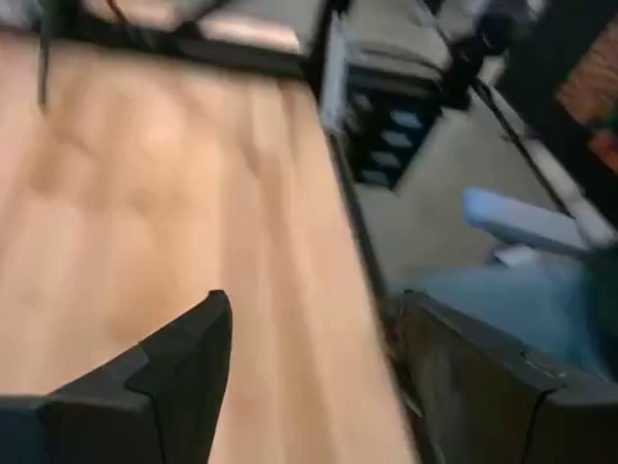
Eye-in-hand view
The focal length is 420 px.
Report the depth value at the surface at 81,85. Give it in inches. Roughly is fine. I'd estimate 19 inches.
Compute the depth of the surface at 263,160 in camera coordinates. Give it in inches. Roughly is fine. Roughly 19 inches from the viewpoint.
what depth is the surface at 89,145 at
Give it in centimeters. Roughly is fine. Around 42 centimeters.
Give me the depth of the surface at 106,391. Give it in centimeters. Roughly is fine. Its depth is about 6 centimeters.
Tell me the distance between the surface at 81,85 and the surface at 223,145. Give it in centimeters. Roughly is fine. Best guess: 19 centimeters.
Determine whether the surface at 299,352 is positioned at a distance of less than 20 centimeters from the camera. No
